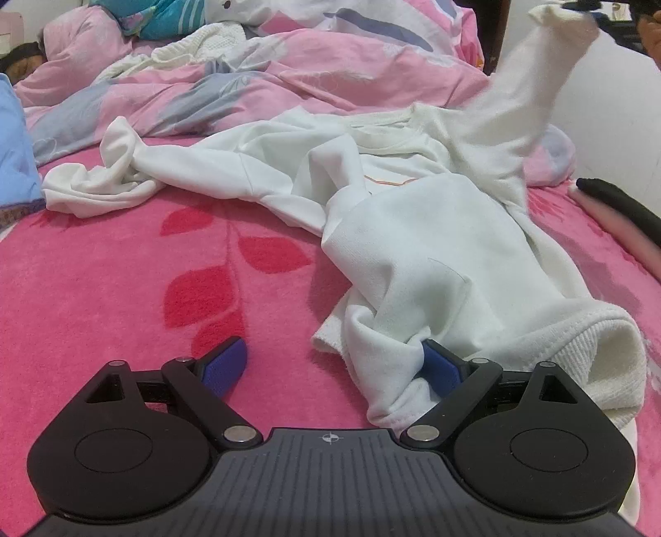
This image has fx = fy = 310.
Prompt: What's the depth of the spot at pixel column 307, row 244 in this frame?
Options: 468 millimetres | 224 millimetres
Response: 224 millimetres

Prompt: Give me the range from the camera to the spot at pixel column 561, row 376.
Options: 166 millimetres | 16 millimetres | 35 millimetres | 76 millimetres
Response: 76 millimetres

Prompt: what's the real distance the spot at pixel column 561, row 376 to the spot at pixel column 338, row 400
Options: 59 millimetres | 92 millimetres | 224 millimetres | 144 millimetres
Response: 92 millimetres

Prompt: How far away does the spot at pixel column 138, row 62 sit from the point where this was shot?
Options: 416 millimetres | 843 millimetres
Response: 416 millimetres

Prompt: Tell me the distance between the camera and the spot at pixel column 203, row 134.
Options: 1233 millimetres | 682 millimetres | 377 millimetres | 2229 millimetres
Response: 377 millimetres

Prompt: How far is the spot at pixel column 255, row 41 from me, looking through this camera?
Options: 842 millimetres | 212 millimetres | 1677 millimetres | 423 millimetres
Response: 423 millimetres

